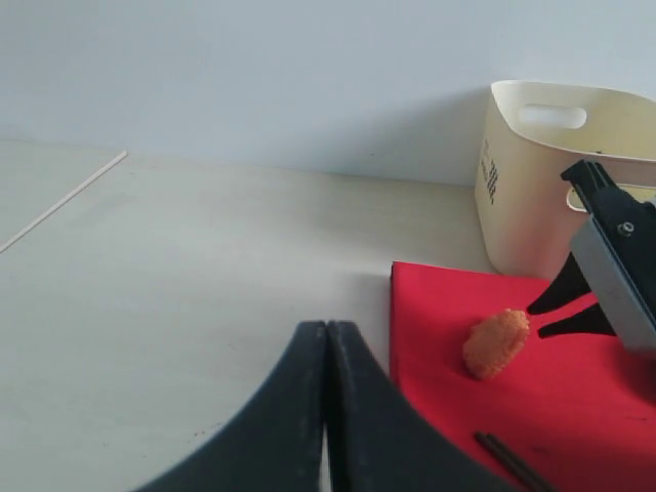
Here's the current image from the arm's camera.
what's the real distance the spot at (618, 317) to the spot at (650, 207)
around 5.8 centimeters
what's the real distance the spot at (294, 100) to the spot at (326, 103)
around 4.2 centimeters
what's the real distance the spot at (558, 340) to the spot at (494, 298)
around 6.0 centimeters
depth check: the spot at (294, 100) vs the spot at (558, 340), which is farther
the spot at (294, 100)
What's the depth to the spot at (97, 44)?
around 66.4 centimeters
